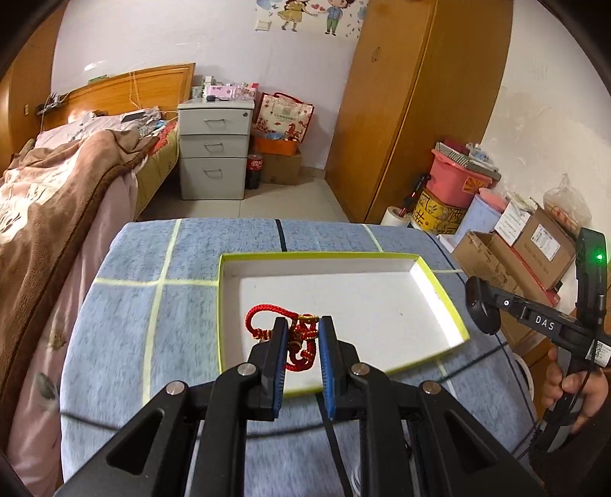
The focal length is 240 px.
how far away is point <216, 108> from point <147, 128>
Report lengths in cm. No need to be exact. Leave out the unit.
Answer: 43
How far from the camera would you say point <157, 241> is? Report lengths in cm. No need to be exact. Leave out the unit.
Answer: 28
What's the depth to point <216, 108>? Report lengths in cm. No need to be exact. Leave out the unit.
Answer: 91
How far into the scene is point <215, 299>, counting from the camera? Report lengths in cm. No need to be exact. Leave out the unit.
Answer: 24
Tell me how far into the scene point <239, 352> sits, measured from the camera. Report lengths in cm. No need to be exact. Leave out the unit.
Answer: 20
